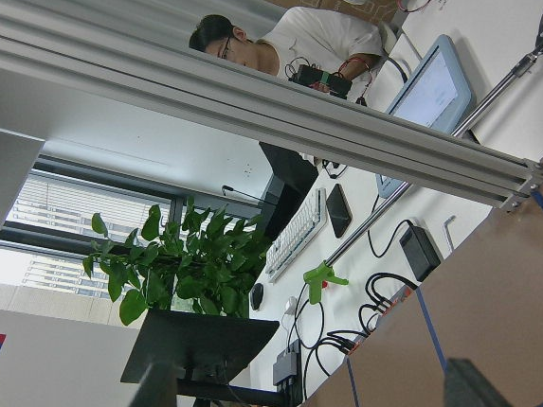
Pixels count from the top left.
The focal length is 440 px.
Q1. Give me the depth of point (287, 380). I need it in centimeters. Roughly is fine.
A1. ~122 cm

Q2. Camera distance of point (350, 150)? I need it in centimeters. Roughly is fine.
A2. ~47 cm

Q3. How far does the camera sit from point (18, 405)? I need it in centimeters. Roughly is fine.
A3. ~217 cm

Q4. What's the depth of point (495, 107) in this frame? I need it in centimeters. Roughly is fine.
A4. ~74 cm

